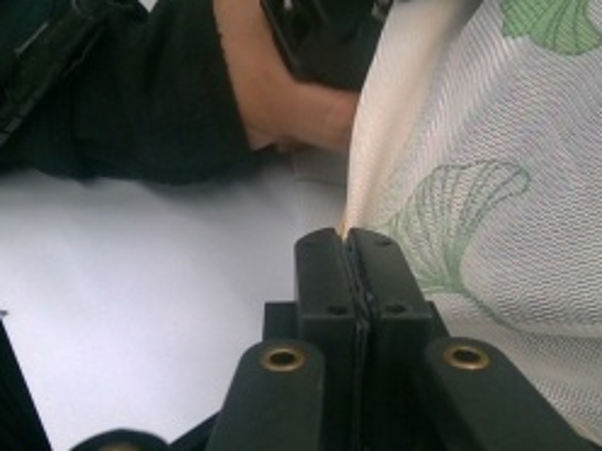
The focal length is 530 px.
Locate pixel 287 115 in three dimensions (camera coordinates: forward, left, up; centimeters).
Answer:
(19.1, 0.5, 4.0)

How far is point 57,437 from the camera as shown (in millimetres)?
177

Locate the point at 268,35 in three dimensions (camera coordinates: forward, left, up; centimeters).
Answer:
(18.2, 1.1, 6.5)

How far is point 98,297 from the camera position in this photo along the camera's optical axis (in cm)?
21.4

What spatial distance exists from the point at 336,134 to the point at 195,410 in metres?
0.11

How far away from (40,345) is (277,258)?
100 millimetres

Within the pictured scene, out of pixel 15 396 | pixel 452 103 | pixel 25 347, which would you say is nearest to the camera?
pixel 452 103

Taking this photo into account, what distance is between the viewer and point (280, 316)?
91 mm

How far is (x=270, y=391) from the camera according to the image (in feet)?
0.21

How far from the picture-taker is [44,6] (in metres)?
0.22

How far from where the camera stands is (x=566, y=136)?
14.5 cm

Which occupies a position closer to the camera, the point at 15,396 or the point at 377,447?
the point at 377,447

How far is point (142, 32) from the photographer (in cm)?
20.6

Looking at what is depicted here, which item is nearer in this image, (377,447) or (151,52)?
(377,447)

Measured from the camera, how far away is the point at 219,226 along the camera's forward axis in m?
0.24

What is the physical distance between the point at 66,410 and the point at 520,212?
164mm

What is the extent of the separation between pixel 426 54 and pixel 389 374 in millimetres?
116

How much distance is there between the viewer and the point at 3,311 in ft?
0.69

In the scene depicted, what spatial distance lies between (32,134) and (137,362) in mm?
112

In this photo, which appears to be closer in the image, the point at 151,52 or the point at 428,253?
the point at 428,253

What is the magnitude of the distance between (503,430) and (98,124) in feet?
0.68

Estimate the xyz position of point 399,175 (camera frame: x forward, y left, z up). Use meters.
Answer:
(0.164, -0.030, 0.015)

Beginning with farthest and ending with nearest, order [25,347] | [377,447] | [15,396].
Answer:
[15,396], [25,347], [377,447]
